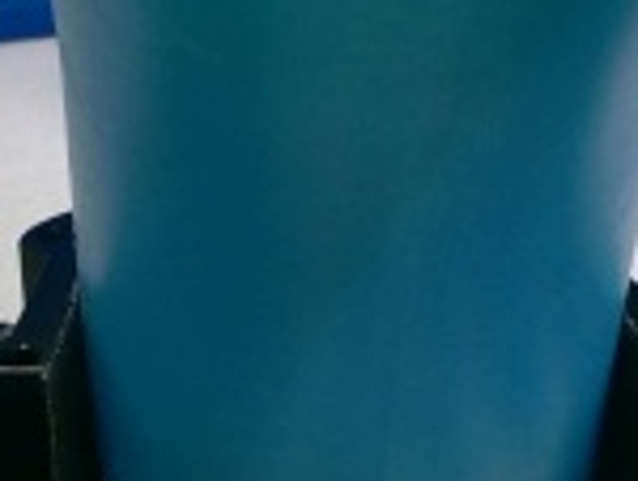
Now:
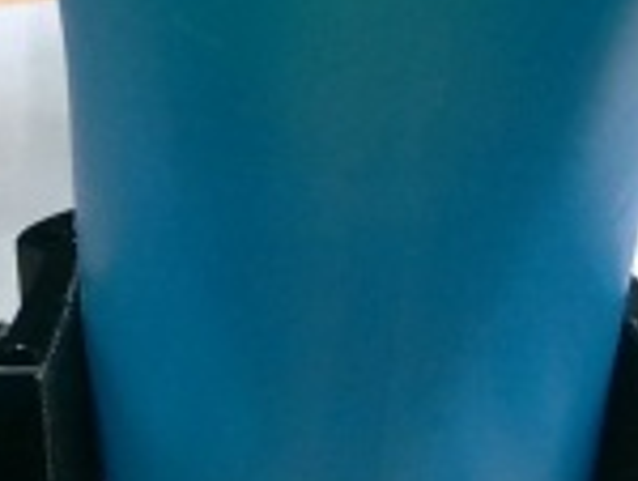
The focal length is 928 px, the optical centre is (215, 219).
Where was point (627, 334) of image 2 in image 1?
on the gripper
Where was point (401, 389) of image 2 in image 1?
moved
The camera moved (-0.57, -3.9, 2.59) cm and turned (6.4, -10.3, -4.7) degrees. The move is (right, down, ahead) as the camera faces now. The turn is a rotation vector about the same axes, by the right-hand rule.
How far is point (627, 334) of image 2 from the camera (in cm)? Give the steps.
Match in image 1: it moves with the camera, so can't triangulate
Depth ~ 7.9 cm
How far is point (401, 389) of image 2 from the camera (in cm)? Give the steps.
Match in image 1: it moved, so can't triangulate
Depth ~ 6.5 cm
